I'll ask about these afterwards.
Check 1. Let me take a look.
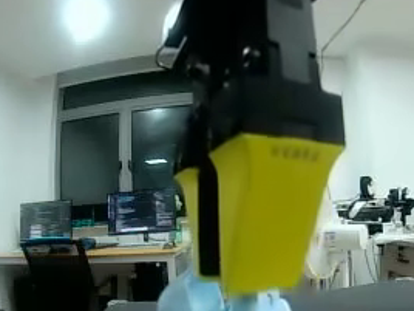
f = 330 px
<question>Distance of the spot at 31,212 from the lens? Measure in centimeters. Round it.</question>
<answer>258 cm</answer>
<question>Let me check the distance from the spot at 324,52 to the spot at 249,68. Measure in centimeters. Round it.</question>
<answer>323 cm</answer>
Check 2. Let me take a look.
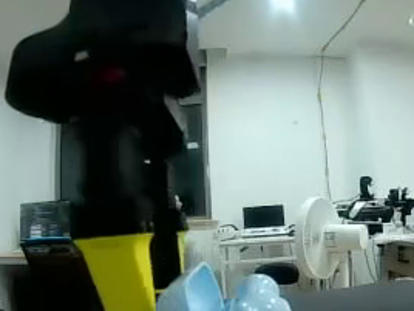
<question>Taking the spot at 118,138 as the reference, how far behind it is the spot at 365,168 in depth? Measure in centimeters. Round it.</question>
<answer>244 cm</answer>
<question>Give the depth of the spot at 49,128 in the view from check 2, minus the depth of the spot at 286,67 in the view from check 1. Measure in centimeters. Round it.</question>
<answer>323 cm</answer>
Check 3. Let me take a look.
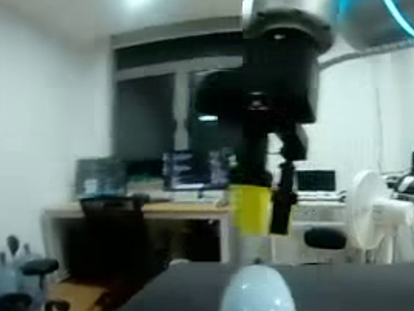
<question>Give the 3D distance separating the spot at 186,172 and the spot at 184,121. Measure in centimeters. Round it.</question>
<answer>76 cm</answer>
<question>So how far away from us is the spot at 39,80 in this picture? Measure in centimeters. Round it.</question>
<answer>260 cm</answer>
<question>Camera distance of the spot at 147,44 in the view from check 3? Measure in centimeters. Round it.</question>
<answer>336 cm</answer>
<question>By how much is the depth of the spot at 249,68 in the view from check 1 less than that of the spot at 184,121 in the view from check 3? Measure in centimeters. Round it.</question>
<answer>312 cm</answer>
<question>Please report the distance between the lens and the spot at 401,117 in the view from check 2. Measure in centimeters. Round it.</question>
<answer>253 cm</answer>
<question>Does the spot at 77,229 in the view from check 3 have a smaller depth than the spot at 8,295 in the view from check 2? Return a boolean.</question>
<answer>false</answer>
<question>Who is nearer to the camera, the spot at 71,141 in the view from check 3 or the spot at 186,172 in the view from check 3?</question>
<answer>the spot at 186,172 in the view from check 3</answer>
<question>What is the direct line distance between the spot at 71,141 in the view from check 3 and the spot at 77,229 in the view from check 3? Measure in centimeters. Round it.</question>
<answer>84 cm</answer>
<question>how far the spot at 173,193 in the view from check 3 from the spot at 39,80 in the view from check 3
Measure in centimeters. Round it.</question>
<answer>161 cm</answer>
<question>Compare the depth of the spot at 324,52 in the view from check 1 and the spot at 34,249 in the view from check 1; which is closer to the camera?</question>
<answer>the spot at 34,249 in the view from check 1</answer>
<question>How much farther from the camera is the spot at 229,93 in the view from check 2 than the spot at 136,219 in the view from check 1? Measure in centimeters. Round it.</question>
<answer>53 cm</answer>
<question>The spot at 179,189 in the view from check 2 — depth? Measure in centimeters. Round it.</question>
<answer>292 cm</answer>
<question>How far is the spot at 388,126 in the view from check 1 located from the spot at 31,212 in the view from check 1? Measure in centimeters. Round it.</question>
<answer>323 cm</answer>
